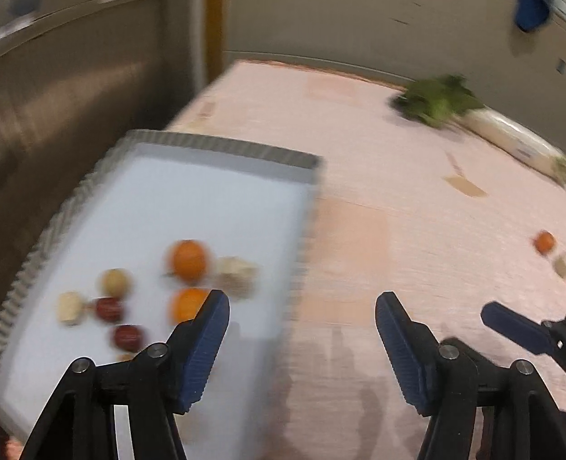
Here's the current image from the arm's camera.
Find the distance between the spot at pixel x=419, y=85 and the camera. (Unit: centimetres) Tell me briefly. The camera is separated from the spot at pixel x=419, y=85 by 37 centimeters.
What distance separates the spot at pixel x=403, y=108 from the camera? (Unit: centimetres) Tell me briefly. The distance between the lens and the spot at pixel x=403, y=108 is 45 centimeters.
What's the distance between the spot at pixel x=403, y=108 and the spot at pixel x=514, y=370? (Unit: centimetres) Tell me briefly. Going straight from the spot at pixel x=403, y=108 to the spot at pixel x=514, y=370 covers 51 centimeters.
